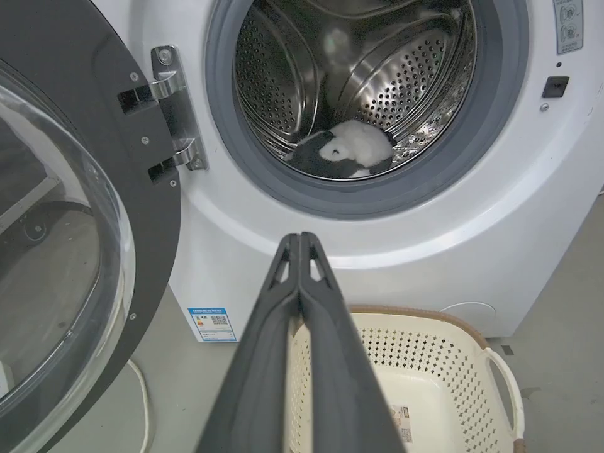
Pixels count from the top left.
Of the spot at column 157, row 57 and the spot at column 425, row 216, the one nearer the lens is the spot at column 157, row 57.
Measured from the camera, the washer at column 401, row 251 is 46.2 cm away.
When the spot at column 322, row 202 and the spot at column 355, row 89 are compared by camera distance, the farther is the spot at column 355, row 89.
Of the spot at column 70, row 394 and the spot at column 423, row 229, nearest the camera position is the spot at column 70, row 394.
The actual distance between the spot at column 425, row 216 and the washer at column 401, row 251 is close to 6.6 cm.
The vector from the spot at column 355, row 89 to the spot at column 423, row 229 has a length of 41.8 cm.
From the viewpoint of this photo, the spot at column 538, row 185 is 37.0 cm away.
